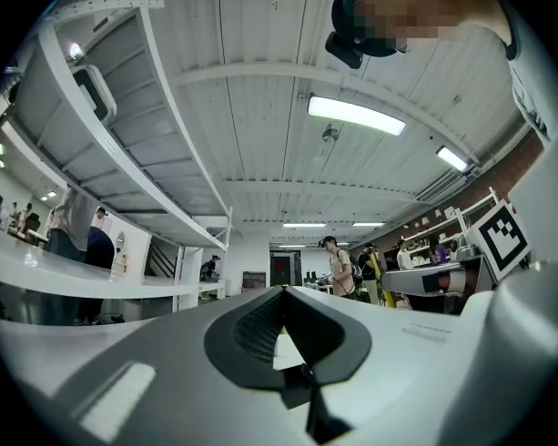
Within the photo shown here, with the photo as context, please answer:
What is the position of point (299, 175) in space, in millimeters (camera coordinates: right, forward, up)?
(362, 2391, 867)

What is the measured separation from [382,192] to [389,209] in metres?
1.341

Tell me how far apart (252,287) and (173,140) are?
4.494m

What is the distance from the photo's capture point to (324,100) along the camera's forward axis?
0.931 meters

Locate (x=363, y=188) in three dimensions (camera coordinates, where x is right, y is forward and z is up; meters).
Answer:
(1.809, 2.617, 0.730)

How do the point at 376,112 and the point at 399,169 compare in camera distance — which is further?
the point at 399,169

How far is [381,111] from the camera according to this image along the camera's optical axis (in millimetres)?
1168

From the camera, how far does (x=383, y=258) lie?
14.048ft

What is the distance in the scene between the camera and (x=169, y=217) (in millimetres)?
665

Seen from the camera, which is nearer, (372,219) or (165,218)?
(165,218)

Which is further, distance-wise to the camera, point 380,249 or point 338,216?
point 380,249

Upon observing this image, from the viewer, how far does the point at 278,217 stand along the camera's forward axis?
3928mm

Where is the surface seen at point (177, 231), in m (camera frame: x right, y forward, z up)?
(-0.778, 0.921, -0.068)

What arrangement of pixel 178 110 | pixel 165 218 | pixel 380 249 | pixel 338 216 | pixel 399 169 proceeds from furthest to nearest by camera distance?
pixel 380 249, pixel 338 216, pixel 399 169, pixel 178 110, pixel 165 218

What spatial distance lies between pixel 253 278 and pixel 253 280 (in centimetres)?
9.1

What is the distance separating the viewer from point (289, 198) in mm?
3073

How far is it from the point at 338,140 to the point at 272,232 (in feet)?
12.272

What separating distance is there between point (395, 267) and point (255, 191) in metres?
5.014

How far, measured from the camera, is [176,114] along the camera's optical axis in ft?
1.607

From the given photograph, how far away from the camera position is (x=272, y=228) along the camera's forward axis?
4.666 metres

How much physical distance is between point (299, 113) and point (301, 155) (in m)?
0.665

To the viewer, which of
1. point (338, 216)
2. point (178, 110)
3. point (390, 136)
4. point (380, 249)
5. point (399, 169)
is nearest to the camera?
point (178, 110)

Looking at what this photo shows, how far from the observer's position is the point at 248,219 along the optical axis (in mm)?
4084
